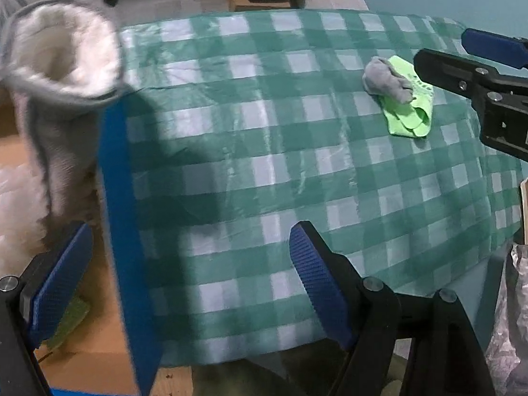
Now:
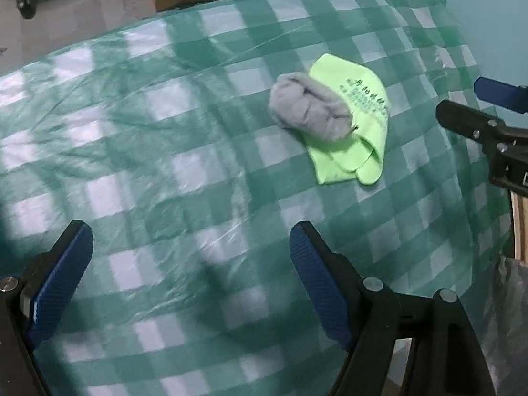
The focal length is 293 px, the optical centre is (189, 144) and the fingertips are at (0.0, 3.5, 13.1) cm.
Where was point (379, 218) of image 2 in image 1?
[426, 169]
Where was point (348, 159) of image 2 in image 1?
[408, 121]
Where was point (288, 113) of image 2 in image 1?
[377, 78]
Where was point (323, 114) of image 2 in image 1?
[397, 83]
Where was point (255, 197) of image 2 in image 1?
[352, 133]
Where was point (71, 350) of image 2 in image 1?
[196, 243]
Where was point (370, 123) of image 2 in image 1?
[422, 100]
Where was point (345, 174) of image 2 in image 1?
[406, 130]
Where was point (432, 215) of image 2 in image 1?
[462, 181]
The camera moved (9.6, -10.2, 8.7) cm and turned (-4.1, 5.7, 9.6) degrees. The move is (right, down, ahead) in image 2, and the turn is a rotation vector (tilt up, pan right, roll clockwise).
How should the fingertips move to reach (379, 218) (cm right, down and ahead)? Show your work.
In image 1: (426, 169)
Lens distortion: too large to triangulate
Depth by eye ≈ 21.5 cm
Right of the camera ≈ 16.9 cm
Down from the camera ≈ 6.5 cm
Offset = (right, down, depth) - fingertips = (16.9, 6.5, 21.5) - (0.0, 3.5, 13.1) = (16.9, 3.0, 8.4) cm
Would closing now pinch that exact spot? no
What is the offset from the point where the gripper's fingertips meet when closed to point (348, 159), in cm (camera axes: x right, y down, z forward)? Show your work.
In image 1: (408, 121)
Lens distortion: too large to triangulate
Depth by eye ≈ 21.5 cm
Right of the camera ≈ 13.0 cm
Down from the camera ≈ 1.2 cm
Offset = (right, down, depth) - fingertips = (13.0, 1.2, 21.5) - (0.0, 3.5, 13.1) = (13.0, -2.3, 8.4) cm
Would closing now pinch that exact spot? no
